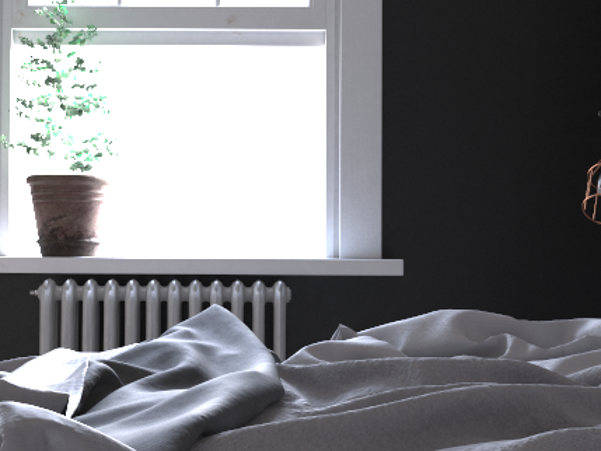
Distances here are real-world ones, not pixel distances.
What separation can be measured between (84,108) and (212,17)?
72cm

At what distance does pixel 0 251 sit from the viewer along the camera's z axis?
208 inches

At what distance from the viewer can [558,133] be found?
5509mm

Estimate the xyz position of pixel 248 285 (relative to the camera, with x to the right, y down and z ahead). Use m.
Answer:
(-0.23, 0.26, 5.44)

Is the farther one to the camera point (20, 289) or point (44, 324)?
point (20, 289)

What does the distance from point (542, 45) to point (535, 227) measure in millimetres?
801

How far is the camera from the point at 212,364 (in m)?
2.35

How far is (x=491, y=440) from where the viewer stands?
72.2 inches

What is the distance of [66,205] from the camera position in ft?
16.7

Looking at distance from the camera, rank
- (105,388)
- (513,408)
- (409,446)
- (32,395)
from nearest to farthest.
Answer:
1. (32,395)
2. (409,446)
3. (513,408)
4. (105,388)

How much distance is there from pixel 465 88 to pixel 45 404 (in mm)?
4195

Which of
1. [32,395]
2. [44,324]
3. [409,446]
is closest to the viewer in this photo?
[32,395]

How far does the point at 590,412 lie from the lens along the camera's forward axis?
2.00 meters

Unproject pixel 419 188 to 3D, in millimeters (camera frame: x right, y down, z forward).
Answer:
(519, -163, 5477)

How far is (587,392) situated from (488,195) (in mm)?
3515

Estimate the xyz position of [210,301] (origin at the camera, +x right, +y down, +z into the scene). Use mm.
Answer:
(-368, 312, 5067)

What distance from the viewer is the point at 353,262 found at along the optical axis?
516cm

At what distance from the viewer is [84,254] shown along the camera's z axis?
5158 mm

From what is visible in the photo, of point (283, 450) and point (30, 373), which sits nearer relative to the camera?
point (283, 450)

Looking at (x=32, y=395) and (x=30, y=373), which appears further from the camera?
(x=30, y=373)

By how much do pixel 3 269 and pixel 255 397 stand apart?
3.45 metres

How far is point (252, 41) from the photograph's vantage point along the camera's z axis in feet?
17.7

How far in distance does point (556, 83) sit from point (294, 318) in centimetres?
155
